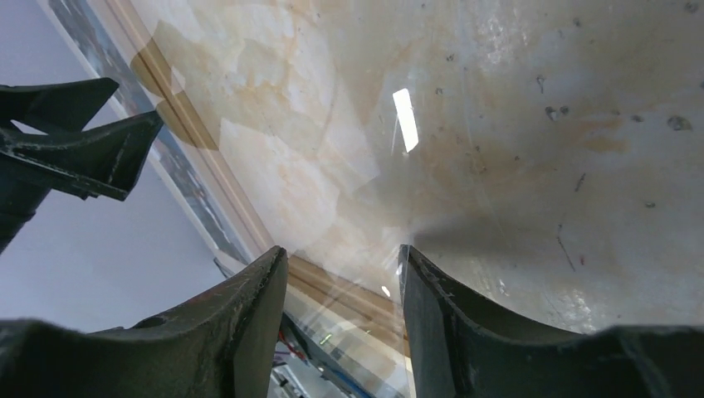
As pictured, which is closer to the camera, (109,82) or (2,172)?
(2,172)

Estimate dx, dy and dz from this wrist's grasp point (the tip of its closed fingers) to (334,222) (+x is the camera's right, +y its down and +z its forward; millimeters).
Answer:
(-5, -9, 45)

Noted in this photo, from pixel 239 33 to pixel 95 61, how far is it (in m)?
0.421

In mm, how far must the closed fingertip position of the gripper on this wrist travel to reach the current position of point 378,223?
22

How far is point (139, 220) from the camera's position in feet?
2.388

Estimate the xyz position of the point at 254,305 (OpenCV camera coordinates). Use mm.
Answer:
(-26, 27, 94)

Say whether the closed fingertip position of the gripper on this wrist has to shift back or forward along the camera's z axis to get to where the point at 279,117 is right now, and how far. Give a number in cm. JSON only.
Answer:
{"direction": "forward", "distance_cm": 2.4}

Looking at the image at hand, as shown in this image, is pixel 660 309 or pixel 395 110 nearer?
pixel 660 309

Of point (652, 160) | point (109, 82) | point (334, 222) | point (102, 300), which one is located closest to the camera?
point (652, 160)

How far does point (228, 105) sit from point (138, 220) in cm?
63.6

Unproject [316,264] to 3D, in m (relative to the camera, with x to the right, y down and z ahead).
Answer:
(-0.026, 0.046, 0.263)

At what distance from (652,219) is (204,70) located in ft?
0.712

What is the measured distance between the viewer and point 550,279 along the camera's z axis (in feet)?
0.339

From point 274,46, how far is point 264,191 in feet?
0.433

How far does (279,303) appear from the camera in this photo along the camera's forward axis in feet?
0.418

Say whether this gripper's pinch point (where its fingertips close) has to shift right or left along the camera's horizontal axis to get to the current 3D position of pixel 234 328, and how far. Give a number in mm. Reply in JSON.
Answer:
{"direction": "left", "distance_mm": 22}

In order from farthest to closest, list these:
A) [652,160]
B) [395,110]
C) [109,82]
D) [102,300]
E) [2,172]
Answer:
[102,300], [109,82], [2,172], [395,110], [652,160]

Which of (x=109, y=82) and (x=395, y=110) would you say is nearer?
(x=395, y=110)

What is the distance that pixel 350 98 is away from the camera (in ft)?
0.409

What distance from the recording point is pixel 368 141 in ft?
0.430

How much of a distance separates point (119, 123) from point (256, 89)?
0.199 metres

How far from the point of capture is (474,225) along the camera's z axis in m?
0.115

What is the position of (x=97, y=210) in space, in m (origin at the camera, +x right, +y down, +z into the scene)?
(-0.492, 0.017, 0.686)

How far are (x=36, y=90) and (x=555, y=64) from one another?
41.4 cm

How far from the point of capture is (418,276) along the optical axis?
10.6cm

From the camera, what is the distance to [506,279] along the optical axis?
118 mm

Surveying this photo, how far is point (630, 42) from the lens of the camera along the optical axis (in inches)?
2.37
